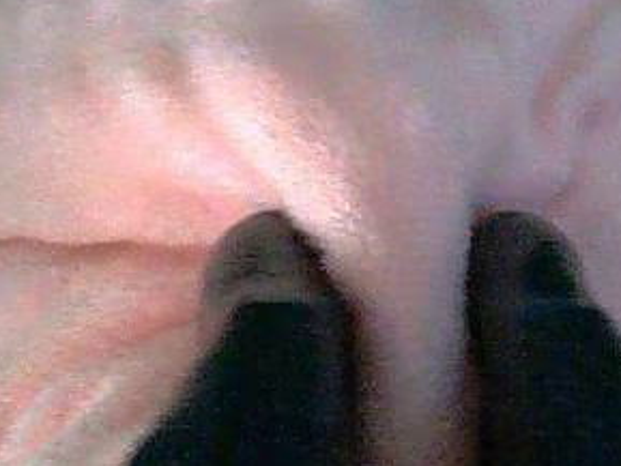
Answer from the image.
The camera's distance to the surface at <179, 202> comes out to 4 inches.
The camera's distance to the surface at <282, 286> comes out to 3 inches.
The camera's distance to the surface at <11, 5> comes out to 5 inches.
The camera's distance to the surface at <59, 383> comes out to 4 inches.
The camera's distance to the surface at <108, 361> comes out to 4 inches.
The camera's distance to the surface at <183, 93> comes out to 4 inches.
As the crow flies, the surface at <282, 286> to the surface at <59, 383> is 2 inches.
Relative to the camera, the surface at <155, 95> sits at a depth of 4 inches.
